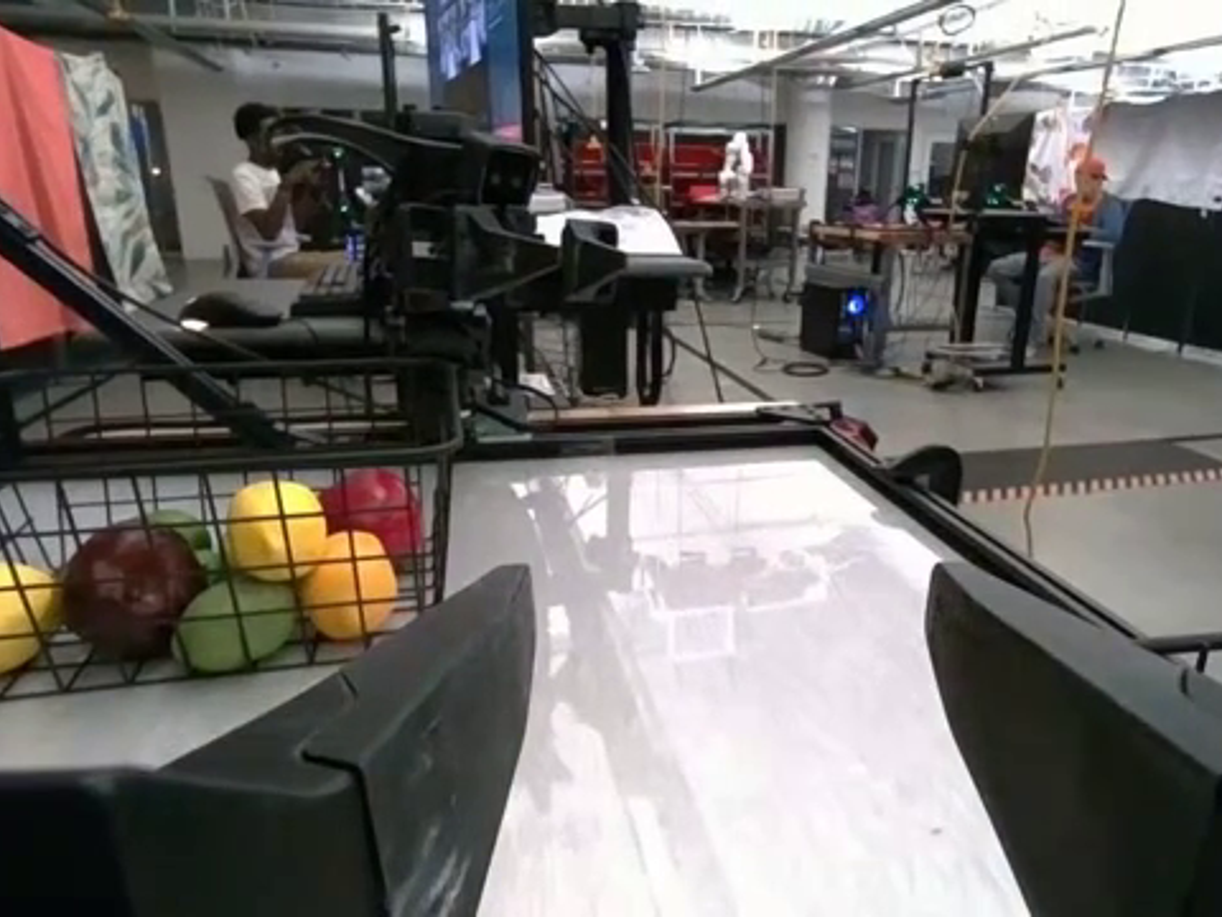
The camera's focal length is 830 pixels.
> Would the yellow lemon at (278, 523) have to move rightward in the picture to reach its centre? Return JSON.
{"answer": "yes"}
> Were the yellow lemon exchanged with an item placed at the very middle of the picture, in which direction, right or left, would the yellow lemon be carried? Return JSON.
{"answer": "right"}
